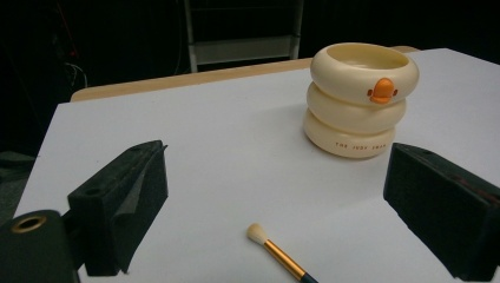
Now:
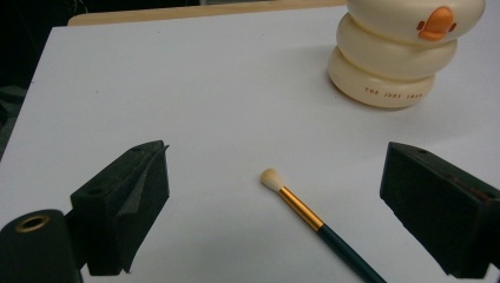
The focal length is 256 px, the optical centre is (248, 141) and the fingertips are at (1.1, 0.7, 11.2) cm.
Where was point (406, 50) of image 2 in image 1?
[364, 110]
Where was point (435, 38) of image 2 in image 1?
[384, 101]
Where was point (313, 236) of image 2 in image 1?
out of view
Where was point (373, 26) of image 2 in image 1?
[333, 93]
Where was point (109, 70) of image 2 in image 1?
[107, 139]
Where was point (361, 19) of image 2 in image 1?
[323, 87]
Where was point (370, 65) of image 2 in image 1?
[338, 123]
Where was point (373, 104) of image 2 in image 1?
[345, 155]
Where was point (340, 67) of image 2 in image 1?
[313, 126]
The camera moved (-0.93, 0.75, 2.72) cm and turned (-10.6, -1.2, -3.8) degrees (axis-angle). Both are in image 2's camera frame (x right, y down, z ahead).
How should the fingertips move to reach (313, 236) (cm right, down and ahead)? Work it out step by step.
Match in image 1: out of view, so can't triangulate
Depth ≈ 16.0 cm
Right of the camera = (x − centre x) × depth / focal length = (313 − 248) × 16.0 / 256 = 4.1 cm
Down from the camera = (y − centre y) × depth / focal length = (236 − 141) × 16.0 / 256 = 5.9 cm
From the fingertips = (right, down, depth) − fingertips = (4.1, 5.9, 16.0) − (1.1, 0.7, 11.2) = (3.0, 5.2, 4.8) cm
Between the fingers? no
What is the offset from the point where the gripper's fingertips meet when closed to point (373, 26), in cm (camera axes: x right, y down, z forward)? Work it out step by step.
Match in image 1: (333, 93)
Lens distortion: small
Corrected for the turn = (333, 93) rotated by (10.6, 1.2, 3.8) degrees = (348, 48)
Disparity in x = 348 − 373 = -25 px
Pixels from centre = 348 − 248 = 100 px
Depth = (focal length × move right − pixels from centre × move ahead) / disparity = (256 × (-0.93) − 100 × 2.72) / (-25) = (-238.08 − 272) / (-25) = -510.08 / (-25) = 20.4 cm
Right of the camera = (x − centre x) × depth / focal length = (373 − 248) × 20.4 / 256 = 10.0 cm
Down from the camera = (y − centre y) × depth / focal length = (26 − 141) × 20.4 / 256 = -9.2 cm
From the fingertips = (right, down, depth) − fingertips = (10.0, -9.2, 20.4) − (1.1, 0.7, 11.2) = (8.9, -9.9, 9.2) cm
Between the fingers? no
